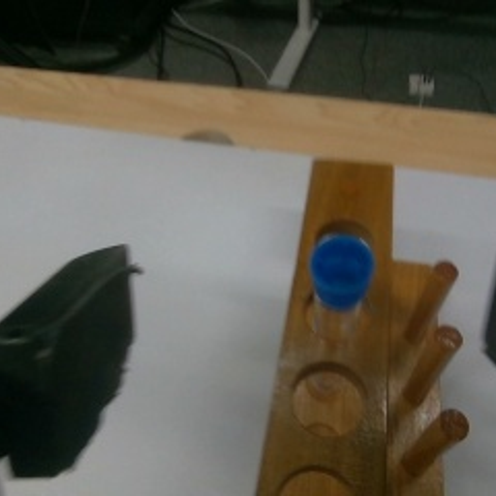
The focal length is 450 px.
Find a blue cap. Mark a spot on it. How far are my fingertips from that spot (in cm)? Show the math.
Where the fingertips would meet: at (299, 273), depth ~ 11.2 cm
Blue cap: at (342, 259), depth ~ 11.7 cm
Forward = object depth - fingertip depth = 11.7 - 11.2 = 0.5 cm
Right of the fingertips ~ 1.2 cm
Down from the fingertips ~ -0.3 cm
Straight-line distance = sqrt(forward**2 + right**2 + down**2) = sqrt(0.5**2 + 1.2**2 + (-0.3)**2) = 1.3 cm
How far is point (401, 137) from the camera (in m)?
0.36
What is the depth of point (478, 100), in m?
1.33
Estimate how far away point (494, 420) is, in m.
0.21
